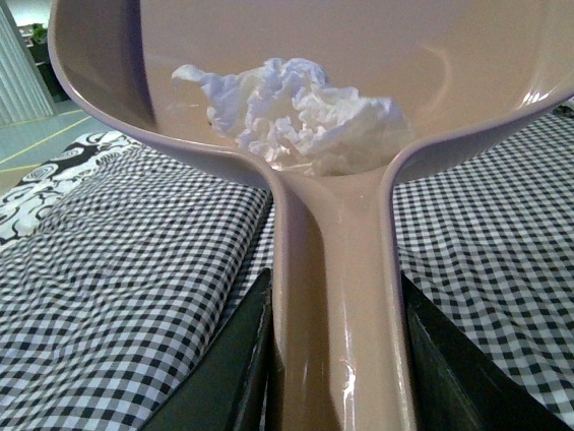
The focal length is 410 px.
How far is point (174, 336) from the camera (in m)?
0.482
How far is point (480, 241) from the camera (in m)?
0.634
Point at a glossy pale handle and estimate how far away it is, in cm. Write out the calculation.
Position in the image: (343, 383)
Edges: (273, 302), (399, 302)
Span in the image = 399 − 273 = 126 px
True span ≈ 2.6 cm
Distance = focal length × true span / span in the image = 410 × 2.6 / 126 = 8.5 cm
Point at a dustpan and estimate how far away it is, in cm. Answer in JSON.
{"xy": [480, 38], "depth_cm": 17.7}
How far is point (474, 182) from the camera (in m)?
0.811
